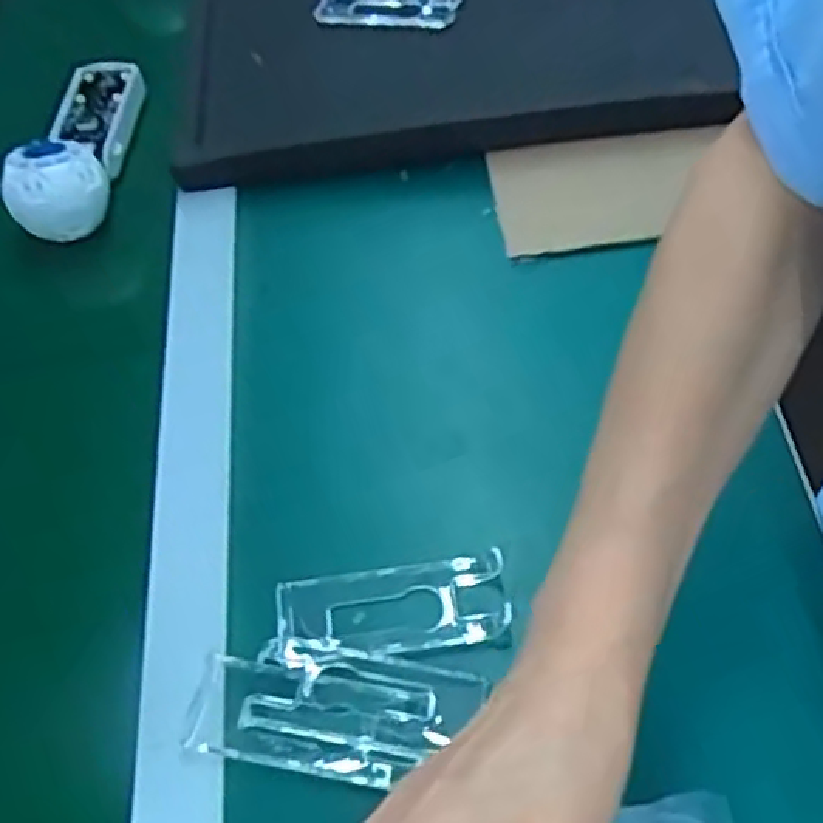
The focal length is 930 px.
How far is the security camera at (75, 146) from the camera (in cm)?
65.5
